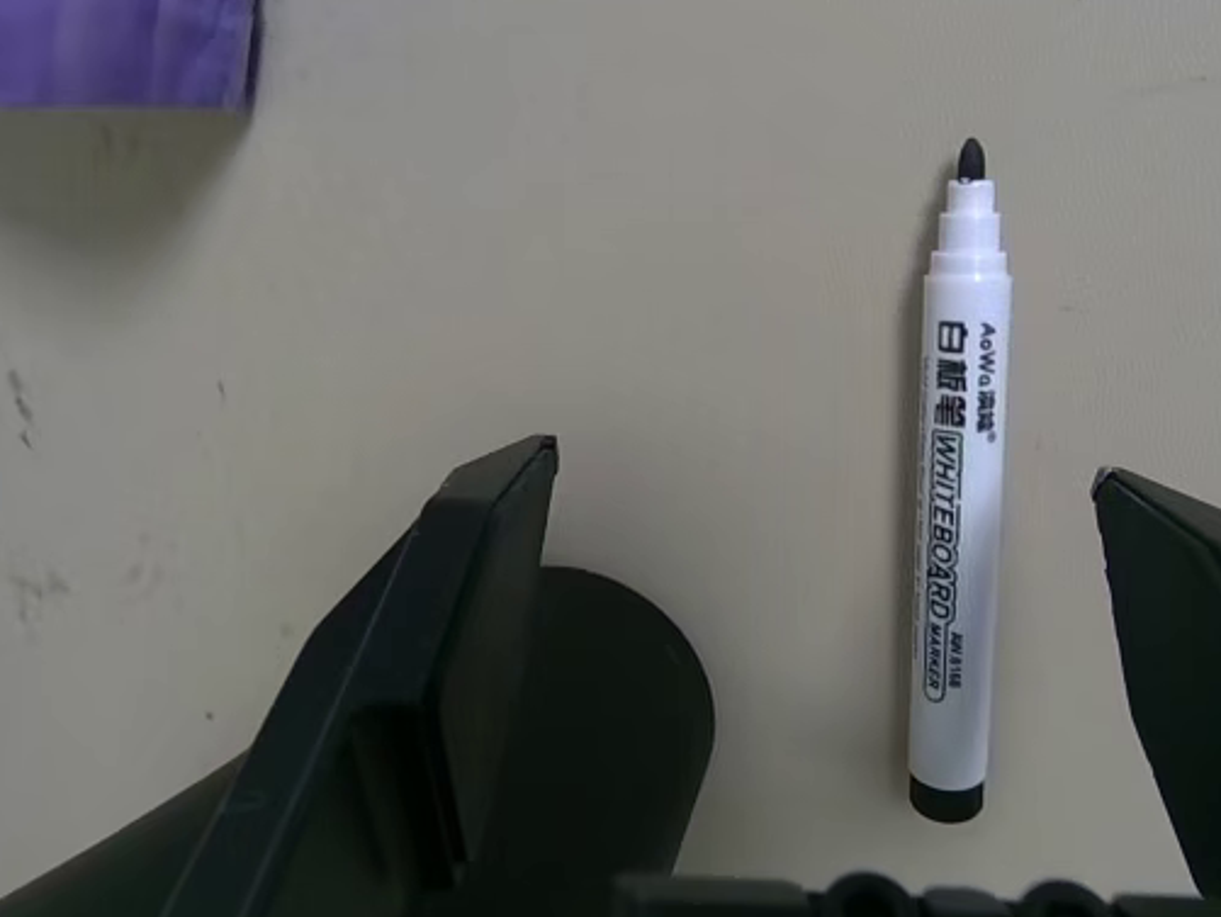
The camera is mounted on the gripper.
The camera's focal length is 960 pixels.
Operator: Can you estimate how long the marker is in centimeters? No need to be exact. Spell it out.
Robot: Twelve centimetres.
